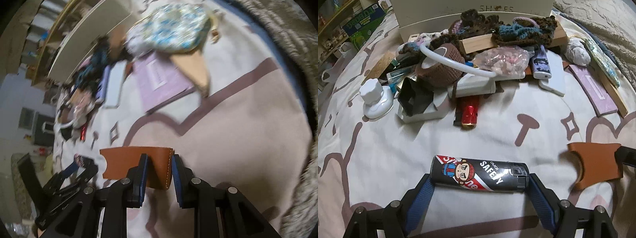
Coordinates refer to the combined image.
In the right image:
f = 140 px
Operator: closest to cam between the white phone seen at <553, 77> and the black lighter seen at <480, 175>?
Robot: The black lighter is nearer.
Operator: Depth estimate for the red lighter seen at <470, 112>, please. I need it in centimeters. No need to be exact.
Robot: Close to 13 cm.
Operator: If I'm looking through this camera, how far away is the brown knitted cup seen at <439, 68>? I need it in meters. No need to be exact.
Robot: Estimated at 0.10 m.
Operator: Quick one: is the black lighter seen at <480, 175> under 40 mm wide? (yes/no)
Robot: Yes.
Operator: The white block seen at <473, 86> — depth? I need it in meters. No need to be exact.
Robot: Depth: 0.12 m.
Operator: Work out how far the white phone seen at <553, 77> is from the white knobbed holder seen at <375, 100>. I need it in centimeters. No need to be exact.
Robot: Close to 22 cm.
